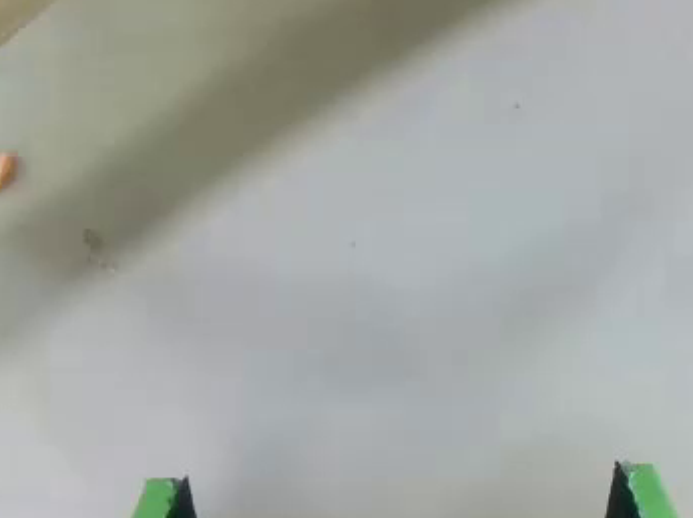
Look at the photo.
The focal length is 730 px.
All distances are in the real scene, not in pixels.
The point at column 292, row 207 to the point at column 266, row 394, how far? Write numbers in words.
=> Six centimetres.
How far away does the point at column 525, row 364 sit from the point where this was shot? Write numbers in words.
=> Twenty-three centimetres.
What's the distance between the point at column 211, row 366 and the point at column 153, row 241? Write numbers in words.
=> Five centimetres.
Please verify whether the lens is less than 60 centimetres from the point at column 211, row 366. (yes/no)
=> Yes.
What depth does the camera see the point at column 631, row 133 at? Write numbers in words.
=> Twenty-three centimetres.
What's the distance from my viewpoint to the point at column 292, row 207? Write numbers in words.
=> Twenty-five centimetres.
